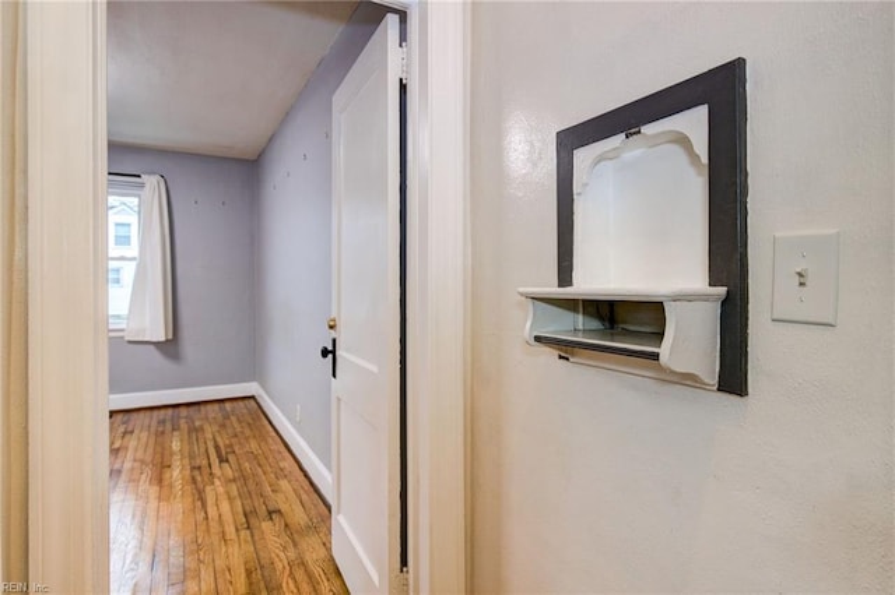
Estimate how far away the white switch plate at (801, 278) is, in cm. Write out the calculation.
Edges: (805, 232), (805, 324)
Real span ≈ 11.5 cm
Span in pixels = 324 - 232 = 92 px
Focal length ≈ 470 px
Depth = focal length * real span / span in pixels = 470 * 11.5 / 92 = 58.8 cm
